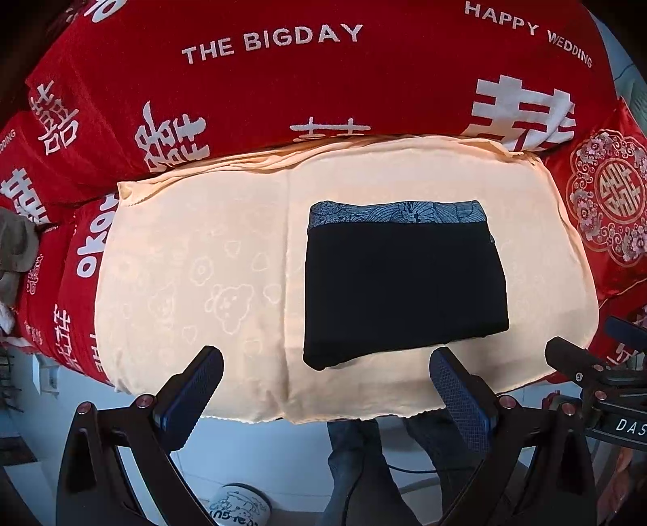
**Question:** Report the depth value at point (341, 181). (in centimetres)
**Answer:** 42.1 cm

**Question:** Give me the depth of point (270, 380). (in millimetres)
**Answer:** 341 mm

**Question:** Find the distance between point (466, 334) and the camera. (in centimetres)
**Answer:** 26.5 cm

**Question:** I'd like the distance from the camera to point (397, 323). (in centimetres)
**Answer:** 27.3 cm

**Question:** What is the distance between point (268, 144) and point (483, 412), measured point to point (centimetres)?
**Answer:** 48.8 cm

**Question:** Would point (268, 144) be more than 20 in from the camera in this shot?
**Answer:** no

